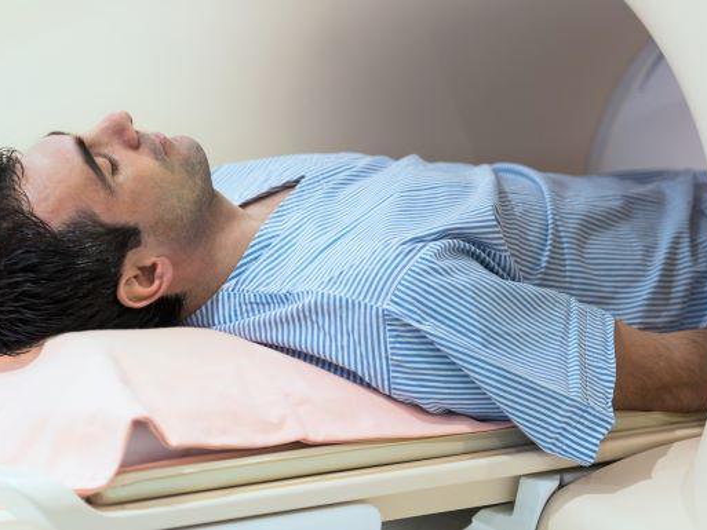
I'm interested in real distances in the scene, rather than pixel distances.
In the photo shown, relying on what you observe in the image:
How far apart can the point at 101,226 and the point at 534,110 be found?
3.47 ft

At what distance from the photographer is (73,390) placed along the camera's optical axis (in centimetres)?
103

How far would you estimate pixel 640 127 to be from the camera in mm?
2252

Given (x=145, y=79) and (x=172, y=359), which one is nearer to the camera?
(x=172, y=359)

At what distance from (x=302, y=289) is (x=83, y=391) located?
0.93 ft

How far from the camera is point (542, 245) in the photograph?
1416 millimetres

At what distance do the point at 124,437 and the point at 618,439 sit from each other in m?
0.54

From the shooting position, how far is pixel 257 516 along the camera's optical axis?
100 centimetres

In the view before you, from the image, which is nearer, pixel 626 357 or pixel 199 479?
pixel 199 479

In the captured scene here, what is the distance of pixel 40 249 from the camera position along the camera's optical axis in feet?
3.96

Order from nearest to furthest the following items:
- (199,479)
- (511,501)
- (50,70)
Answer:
(199,479) → (511,501) → (50,70)

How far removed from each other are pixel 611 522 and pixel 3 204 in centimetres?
71

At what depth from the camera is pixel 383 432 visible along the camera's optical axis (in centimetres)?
110

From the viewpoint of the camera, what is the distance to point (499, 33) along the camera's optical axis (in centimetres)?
194

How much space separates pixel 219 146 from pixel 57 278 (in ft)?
1.98

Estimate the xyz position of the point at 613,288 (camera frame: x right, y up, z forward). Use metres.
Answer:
(0.33, -0.03, 1.44)

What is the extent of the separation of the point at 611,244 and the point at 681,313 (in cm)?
13

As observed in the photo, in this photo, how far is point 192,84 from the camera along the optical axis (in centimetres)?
172

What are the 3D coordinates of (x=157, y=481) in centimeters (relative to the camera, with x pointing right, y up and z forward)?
(-17, -19, 97)

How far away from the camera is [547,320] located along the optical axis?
119 cm

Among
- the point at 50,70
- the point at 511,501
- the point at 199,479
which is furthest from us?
the point at 50,70

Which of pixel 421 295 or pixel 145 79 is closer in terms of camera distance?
pixel 421 295

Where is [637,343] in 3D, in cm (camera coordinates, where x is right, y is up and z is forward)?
(31, -9, 125)
